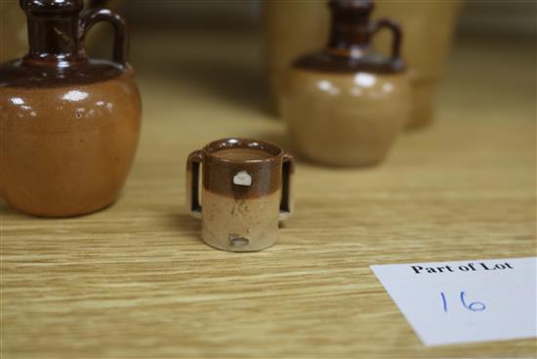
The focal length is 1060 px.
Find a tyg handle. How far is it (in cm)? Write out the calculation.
Position in the image: (193, 183)
Endpoints: (193, 215), (194, 151)
Span in the image = sqrt((194 - 193)^2 + (215 - 151)^2) = 64 px
Actual span: about 2.2 cm
Depth = focal length * actual span / span in the image = 1060 * 2.2 / 64 = 36.4 cm
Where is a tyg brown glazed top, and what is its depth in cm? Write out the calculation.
Position in the image: (239, 161)
Endpoints: (203, 165), (281, 168)
Span in the image = sqrt((281 - 203)^2 + (168 - 165)^2) = 78 px
Actual span: about 2.5 cm
Depth = focal length * actual span / span in the image = 1060 * 2.5 / 78 = 34.0 cm
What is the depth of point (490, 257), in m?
0.356
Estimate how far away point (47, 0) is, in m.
0.344
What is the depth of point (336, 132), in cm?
42.7
